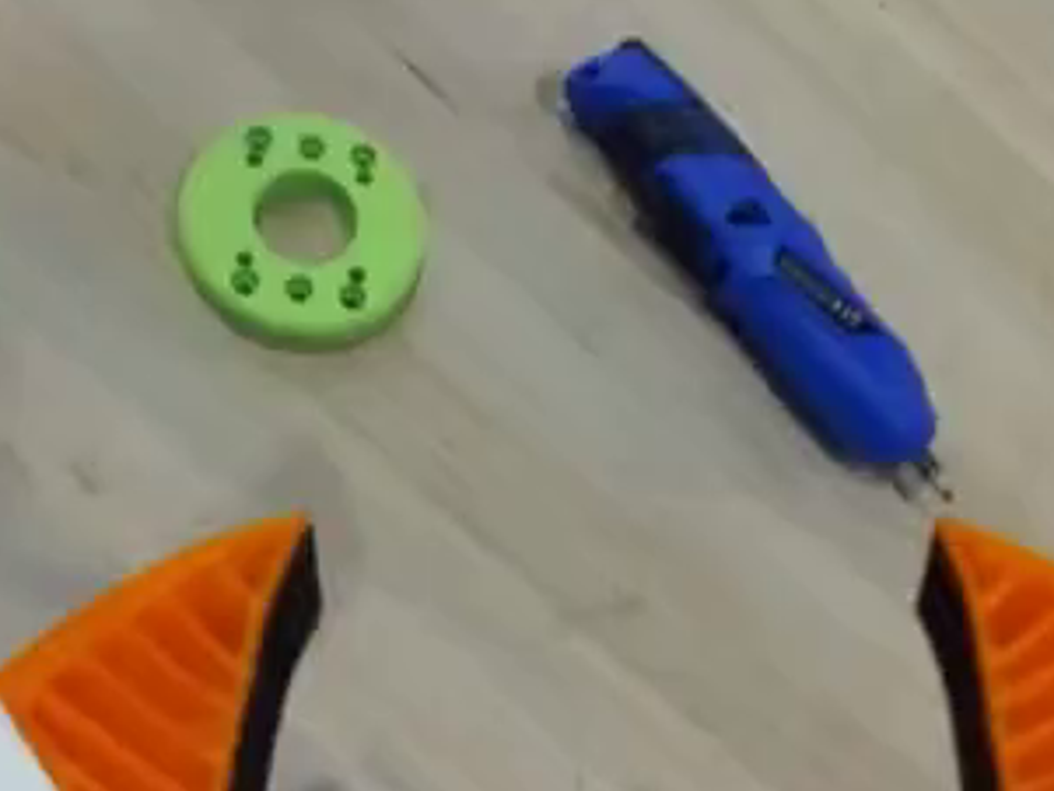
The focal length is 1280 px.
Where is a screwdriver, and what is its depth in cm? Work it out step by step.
Location: (723, 218)
Edge pixels: (593, 56), (938, 492)
Size in pixels = √((938 - 593)² + (492 - 56)²) = 556 px
True size ≈ 22.9 cm
Depth = focal length · true size / size in pixels = 1280 · 22.9 / 556 = 52.7 cm
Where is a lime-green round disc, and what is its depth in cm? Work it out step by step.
Location: (285, 159)
Edge pixels: (176, 232), (425, 232)
Size in pixels = 425 - 176 = 249 px
True size ≈ 8.9 cm
Depth = focal length · true size / size in pixels = 1280 · 8.9 / 249 = 45.8 cm
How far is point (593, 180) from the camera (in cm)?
53.1
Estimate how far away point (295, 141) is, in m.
0.48
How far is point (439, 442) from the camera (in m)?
0.48
